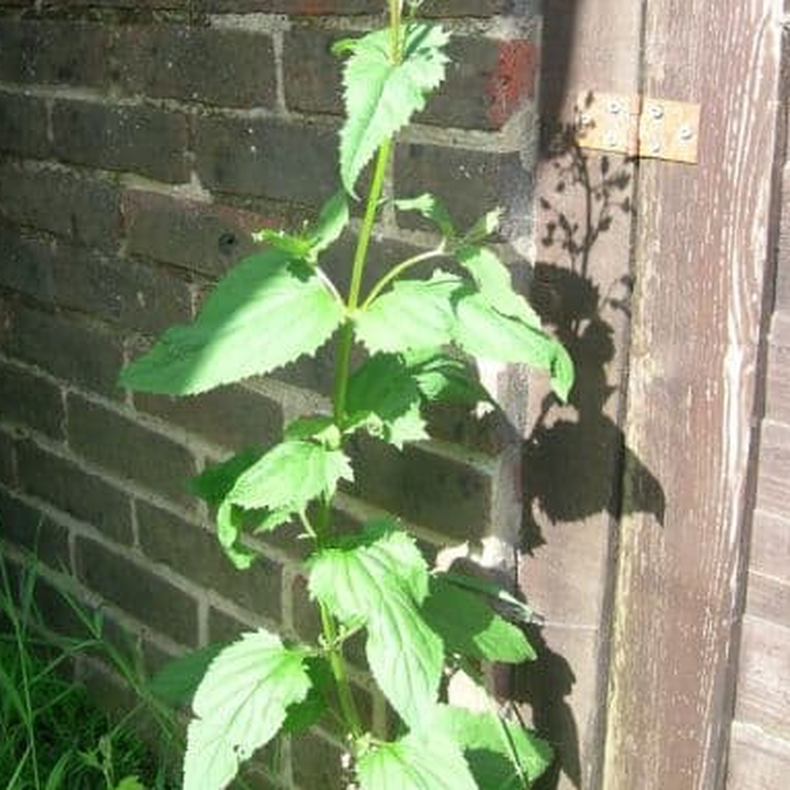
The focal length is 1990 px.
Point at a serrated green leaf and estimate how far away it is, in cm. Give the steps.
Position in the image: (242, 328)
Edges: (128, 386), (326, 285)
Size in pixels = sqrt((326 - 128)^2 + (386 - 285)^2) = 222 px
Physical size: about 13.2 cm
Depth = focal length * physical size / size in pixels = 1990 * 13.2 / 222 = 118.3 cm
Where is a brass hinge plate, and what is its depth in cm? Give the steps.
Position in the image: (638, 126)
Edges: (576, 116), (698, 137)
Size in pixels = sqrt((698 - 576)^2 + (137 - 116)^2) = 124 px
Physical size: about 8.1 cm
Depth = focal length * physical size / size in pixels = 1990 * 8.1 / 124 = 130.0 cm
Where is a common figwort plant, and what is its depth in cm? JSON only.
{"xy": [318, 454], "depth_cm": 120.0}
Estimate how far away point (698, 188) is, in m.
1.288
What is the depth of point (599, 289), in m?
1.349
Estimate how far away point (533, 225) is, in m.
1.363
